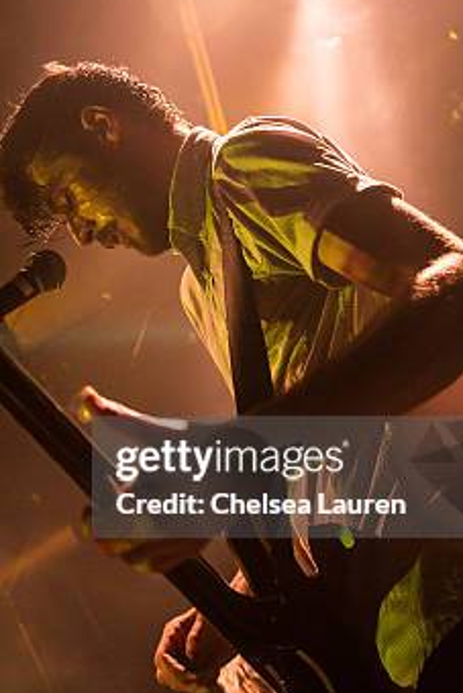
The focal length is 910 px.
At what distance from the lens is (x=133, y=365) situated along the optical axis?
4604 mm

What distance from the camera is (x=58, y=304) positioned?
4.51 meters

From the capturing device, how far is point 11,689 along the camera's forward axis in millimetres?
4775

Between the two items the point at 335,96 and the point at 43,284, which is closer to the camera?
the point at 43,284

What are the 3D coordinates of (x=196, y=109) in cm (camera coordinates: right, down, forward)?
(-16, -113, 423)

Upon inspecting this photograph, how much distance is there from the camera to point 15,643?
481cm

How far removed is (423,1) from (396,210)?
10.4 ft

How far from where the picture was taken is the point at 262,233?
4.35 feet

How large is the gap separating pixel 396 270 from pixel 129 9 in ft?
10.9

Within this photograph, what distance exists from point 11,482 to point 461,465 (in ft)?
12.3

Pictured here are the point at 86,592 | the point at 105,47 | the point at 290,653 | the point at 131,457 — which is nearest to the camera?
the point at 131,457

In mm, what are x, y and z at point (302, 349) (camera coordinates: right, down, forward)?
(113, 4, 1465)

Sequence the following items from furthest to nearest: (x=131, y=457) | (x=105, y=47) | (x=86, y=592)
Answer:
(x=86, y=592) → (x=105, y=47) → (x=131, y=457)

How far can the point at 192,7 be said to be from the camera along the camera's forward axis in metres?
3.94

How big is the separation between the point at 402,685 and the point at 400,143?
3261 mm

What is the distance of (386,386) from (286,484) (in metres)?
0.23

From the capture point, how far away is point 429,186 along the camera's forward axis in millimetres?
4173

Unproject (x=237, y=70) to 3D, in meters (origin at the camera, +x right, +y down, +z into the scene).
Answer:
(0.03, -1.29, 4.18)

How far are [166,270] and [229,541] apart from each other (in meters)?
3.27

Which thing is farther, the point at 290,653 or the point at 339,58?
the point at 339,58

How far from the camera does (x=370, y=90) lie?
4.16 m

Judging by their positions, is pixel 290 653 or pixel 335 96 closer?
pixel 290 653

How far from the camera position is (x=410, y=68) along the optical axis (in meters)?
4.05
